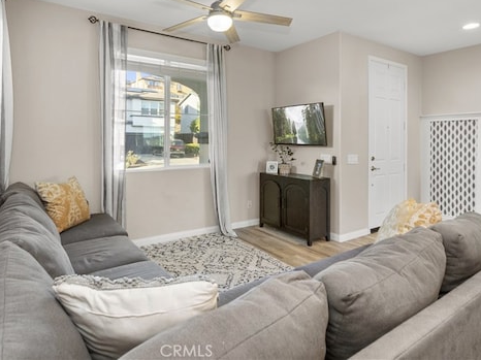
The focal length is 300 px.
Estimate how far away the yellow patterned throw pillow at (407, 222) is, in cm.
178.5
